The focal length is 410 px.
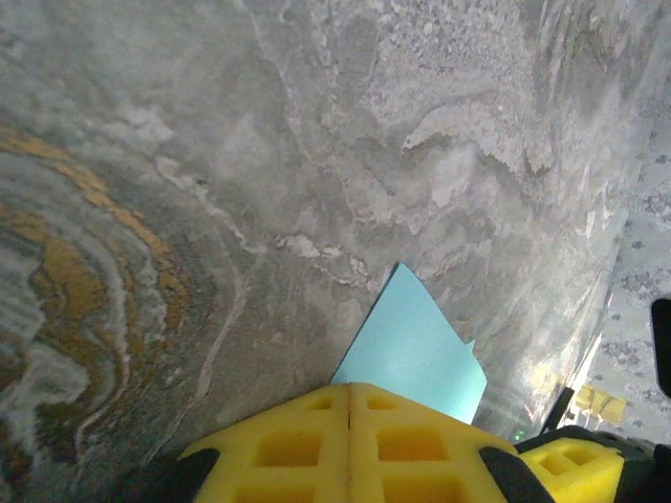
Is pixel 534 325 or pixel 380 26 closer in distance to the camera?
pixel 380 26

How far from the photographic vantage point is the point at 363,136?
3.09 inches

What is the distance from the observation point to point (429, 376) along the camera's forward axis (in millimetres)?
135

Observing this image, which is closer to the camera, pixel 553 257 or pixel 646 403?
pixel 553 257

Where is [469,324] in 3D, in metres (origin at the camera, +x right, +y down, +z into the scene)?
(0.047, 0.027, 0.151)

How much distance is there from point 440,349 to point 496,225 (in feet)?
0.158

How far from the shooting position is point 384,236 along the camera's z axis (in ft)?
0.305

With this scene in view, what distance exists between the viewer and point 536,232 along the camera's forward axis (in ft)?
0.619

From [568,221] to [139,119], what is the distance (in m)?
0.244

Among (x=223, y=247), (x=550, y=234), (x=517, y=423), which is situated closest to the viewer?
(x=223, y=247)

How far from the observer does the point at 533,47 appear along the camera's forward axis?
130 millimetres

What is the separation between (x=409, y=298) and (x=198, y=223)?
2.63 inches

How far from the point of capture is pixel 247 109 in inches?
2.28

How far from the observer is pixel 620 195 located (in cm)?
37.7

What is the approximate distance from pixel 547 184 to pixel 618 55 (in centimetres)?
10.7

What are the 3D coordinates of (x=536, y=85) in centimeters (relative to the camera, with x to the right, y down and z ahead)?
(6.8, -5.8, 14.1)

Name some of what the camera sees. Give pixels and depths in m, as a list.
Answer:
- paper (419, 351): 0.123 m

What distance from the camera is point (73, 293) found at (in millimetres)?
47
